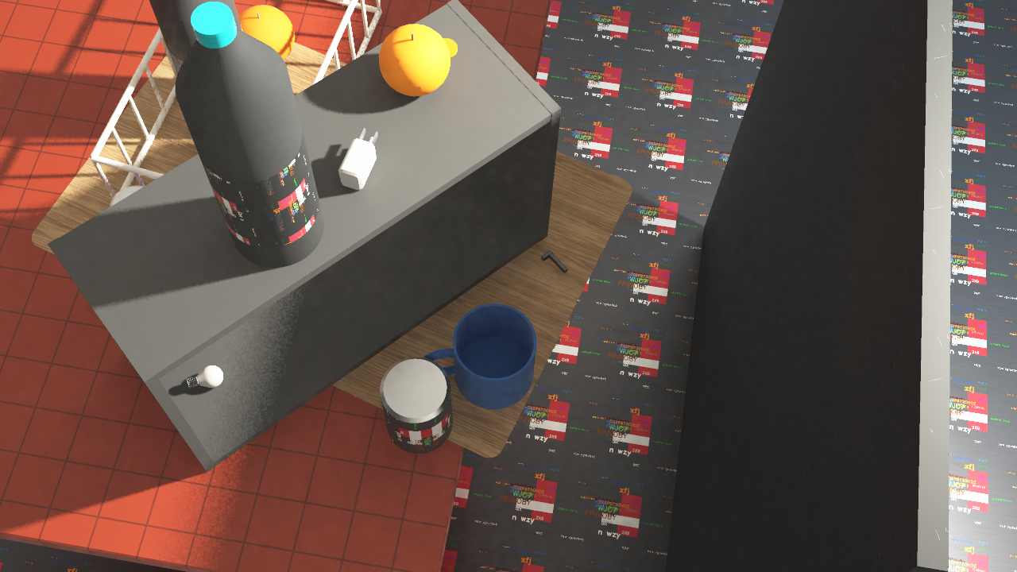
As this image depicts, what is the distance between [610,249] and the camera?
245.0 centimetres

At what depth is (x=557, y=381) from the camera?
2.320 m

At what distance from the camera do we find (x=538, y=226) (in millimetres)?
1416

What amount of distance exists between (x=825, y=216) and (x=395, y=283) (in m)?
0.495

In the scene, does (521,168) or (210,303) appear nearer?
(210,303)

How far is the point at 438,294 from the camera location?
139.6cm

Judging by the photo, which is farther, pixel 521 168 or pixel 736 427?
pixel 736 427

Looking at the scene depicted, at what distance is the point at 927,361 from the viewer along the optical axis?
830 mm

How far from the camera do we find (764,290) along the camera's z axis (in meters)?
1.557

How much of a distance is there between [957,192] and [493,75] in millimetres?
1629

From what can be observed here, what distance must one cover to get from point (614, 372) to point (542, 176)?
3.506ft

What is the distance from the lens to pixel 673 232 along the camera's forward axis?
2.471 m

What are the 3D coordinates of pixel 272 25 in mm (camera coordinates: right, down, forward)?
(-295, -326, 1491)

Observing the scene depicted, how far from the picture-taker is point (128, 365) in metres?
1.362

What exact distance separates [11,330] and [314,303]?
0.350 meters

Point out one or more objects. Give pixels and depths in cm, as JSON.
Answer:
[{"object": "mug", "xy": [492, 355], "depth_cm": 137.2}, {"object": "bulb", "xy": [206, 377], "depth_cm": 131.9}]

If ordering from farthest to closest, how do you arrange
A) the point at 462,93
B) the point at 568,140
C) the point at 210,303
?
the point at 568,140, the point at 462,93, the point at 210,303

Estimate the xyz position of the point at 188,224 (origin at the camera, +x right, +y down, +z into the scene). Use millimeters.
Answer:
(-305, -59, 1134)
